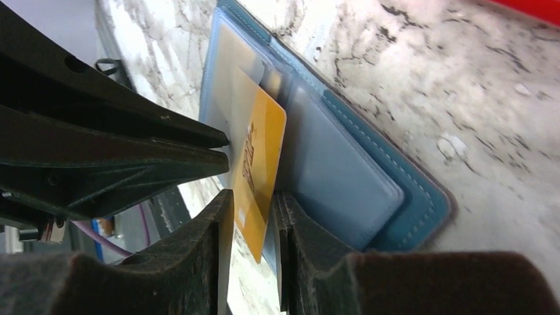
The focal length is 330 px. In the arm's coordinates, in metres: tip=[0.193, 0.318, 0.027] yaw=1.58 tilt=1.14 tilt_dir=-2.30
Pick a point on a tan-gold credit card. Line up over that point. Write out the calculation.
Tan-gold credit card: at (254, 164)
Spot straight below the gripper: (262, 193)
Gap right in the picture ≈ -0.006 m
Gap up in the picture ≈ 0.013 m
Picture right, in the arm's axes = (cos(yaw), sin(yaw)) = (cos(1.58), sin(1.58)) = (-0.009, 1.000)
Picture up, in the arm's axes = (-sin(yaw), cos(yaw)) = (-1.000, -0.009)
Move = gap right × picture right + gap up × picture up = -0.006 × (-0.009, 1.000) + 0.013 × (-1.000, -0.009) = (-0.013, -0.006) m
Goal = tip + move = (0.193, 0.318) + (-0.013, -0.006) = (0.180, 0.312) m
Distance to move = √((-0.013)² + (-0.006)²) = 0.014 m
Lined up already (within 0.02 m)? 0.014 < 0.02, so yes
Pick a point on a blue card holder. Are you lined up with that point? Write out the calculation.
Blue card holder: at (385, 220)
Spot straight below the gripper: (262, 193)
Gap right in the picture ≈ 0.060 m
Gap up in the picture ≈ 0.006 m, ignoring height (the point only appears below the landing spot because of the viewpoint)
Picture right, in the arm's axes = (cos(yaw), sin(yaw)) = (cos(1.58), sin(1.58)) = (-0.009, 1.000)
Picture up, in the arm's axes = (-sin(yaw), cos(yaw)) = (-1.000, -0.009)
Move = gap right × picture right + gap up × picture up = 0.060 × (-0.009, 1.000) + 0.006 × (-1.000, -0.009) = (-0.007, 0.060) m
Goal = tip + move = (0.193, 0.318) + (-0.007, 0.060) = (0.186, 0.378) m
Distance to move = √((-0.007)² + 0.060²) = 0.060 m
Lined up (within 0.02 m)? 0.060 ≥ 0.02, so no
